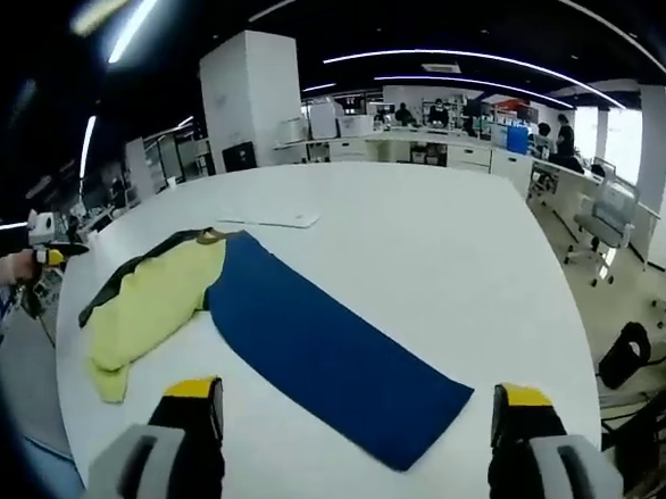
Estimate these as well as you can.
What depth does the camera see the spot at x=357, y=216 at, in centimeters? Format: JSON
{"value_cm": 46.1}
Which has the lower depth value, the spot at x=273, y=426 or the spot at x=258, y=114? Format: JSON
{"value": "spot at x=273, y=426"}
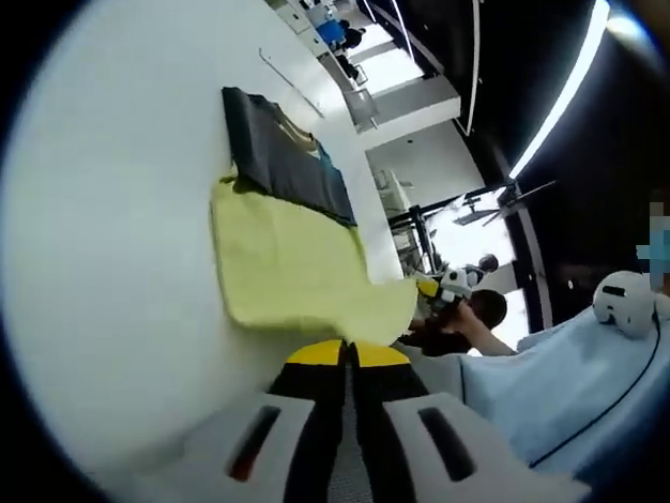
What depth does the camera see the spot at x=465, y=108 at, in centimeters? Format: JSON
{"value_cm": 328.6}
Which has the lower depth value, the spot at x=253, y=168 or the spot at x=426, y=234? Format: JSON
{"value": "spot at x=253, y=168"}
